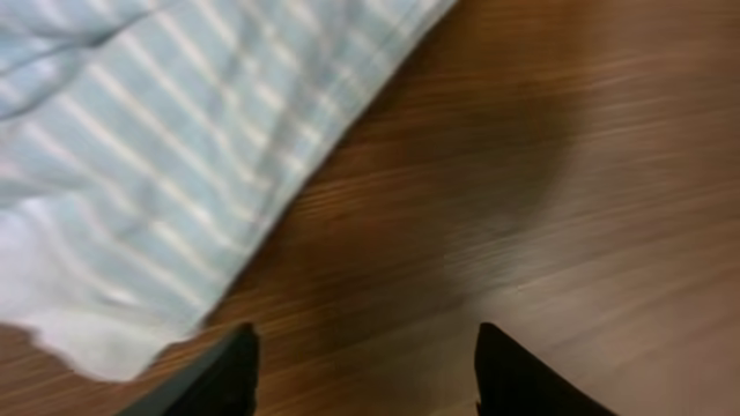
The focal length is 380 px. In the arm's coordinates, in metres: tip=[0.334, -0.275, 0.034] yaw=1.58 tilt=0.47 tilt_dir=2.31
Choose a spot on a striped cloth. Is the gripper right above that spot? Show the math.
Striped cloth: at (180, 102)
Where the gripper would land: (325, 284)
Gap right in the image ≈ -0.041 m
Gap up in the image ≈ 0.059 m
Image right, in the arm's axes = (cos(yaw), sin(yaw)) = (cos(1.58), sin(1.58)) = (-0.009, 1.000)
Image up, in the arm's axes = (-sin(yaw), cos(yaw)) = (-1.000, -0.009)
Move = gap right × image right + gap up × image up = -0.041 × (-0.009, 1.000) + 0.059 × (-1.000, -0.009) = (-0.059, -0.042) m
Target = tip + move = (0.334, -0.275) + (-0.059, -0.042) = (0.275, -0.317) m
Length of the move = √((-0.059)² + (-0.042)²) = 0.072 m
Lined up (within 0.02 m)? 0.072 ≥ 0.02, so no
